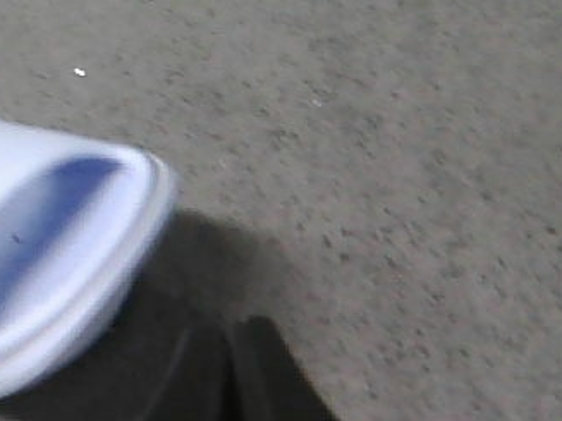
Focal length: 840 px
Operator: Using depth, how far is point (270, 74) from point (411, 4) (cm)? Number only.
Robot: 7.8
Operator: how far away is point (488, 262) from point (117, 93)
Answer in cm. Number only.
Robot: 21.3
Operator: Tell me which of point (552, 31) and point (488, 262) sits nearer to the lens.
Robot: point (488, 262)
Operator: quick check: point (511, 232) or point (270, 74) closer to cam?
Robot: point (511, 232)
